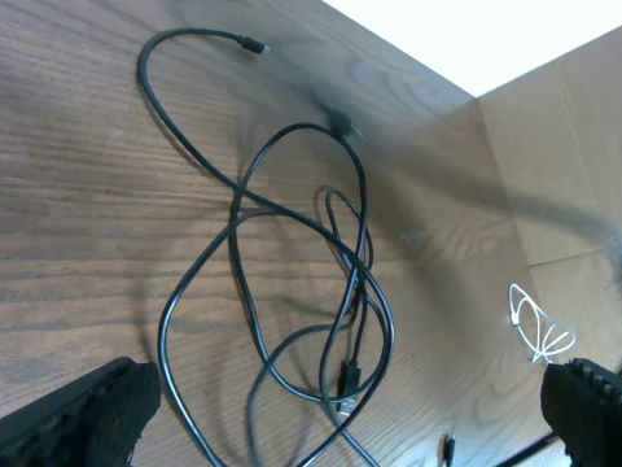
[INFO] gripper lateral delta to the small plug at (349,376): Left by 0.4 cm.
[INFO] axial distance tip to the small plug at (349,376): 19.8 cm.
